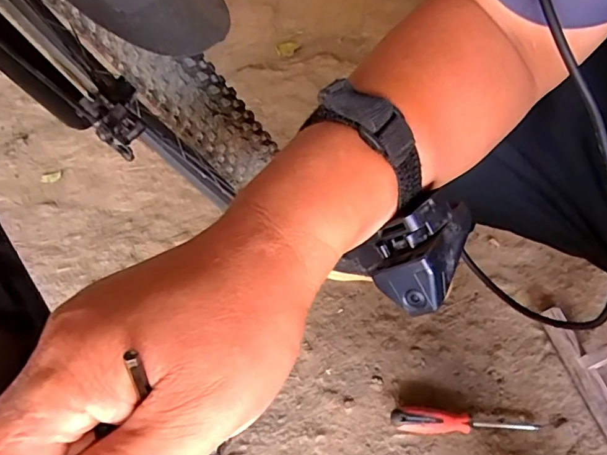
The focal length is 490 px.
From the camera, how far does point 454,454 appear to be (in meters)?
0.64

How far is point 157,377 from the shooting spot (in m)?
0.15

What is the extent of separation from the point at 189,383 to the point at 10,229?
895 millimetres

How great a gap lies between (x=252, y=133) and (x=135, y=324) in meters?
0.24

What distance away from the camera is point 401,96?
23.4cm

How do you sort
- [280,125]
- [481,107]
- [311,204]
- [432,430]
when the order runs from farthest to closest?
1. [280,125]
2. [432,430]
3. [481,107]
4. [311,204]

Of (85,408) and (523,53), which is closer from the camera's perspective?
(85,408)

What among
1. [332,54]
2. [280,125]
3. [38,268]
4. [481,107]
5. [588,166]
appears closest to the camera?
[481,107]

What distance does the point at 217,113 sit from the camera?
352 millimetres

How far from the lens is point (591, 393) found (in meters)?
0.66

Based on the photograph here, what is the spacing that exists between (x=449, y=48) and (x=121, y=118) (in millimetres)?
413

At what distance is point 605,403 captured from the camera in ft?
2.11

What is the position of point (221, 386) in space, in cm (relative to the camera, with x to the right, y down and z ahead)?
(-2.5, 5.0, 15.6)

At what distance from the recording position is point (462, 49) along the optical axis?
0.25 m

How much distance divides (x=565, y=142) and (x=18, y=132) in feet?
3.65

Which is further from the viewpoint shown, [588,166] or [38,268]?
[38,268]

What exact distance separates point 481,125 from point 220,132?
18.4 centimetres

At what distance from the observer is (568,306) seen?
745 mm

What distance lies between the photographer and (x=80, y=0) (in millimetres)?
269

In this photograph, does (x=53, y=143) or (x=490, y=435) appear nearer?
(x=490, y=435)

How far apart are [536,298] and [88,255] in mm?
754

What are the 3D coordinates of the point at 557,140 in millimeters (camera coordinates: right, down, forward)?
(183, -63, 338)

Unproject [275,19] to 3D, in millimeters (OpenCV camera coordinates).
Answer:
(-68, -525, 1243)
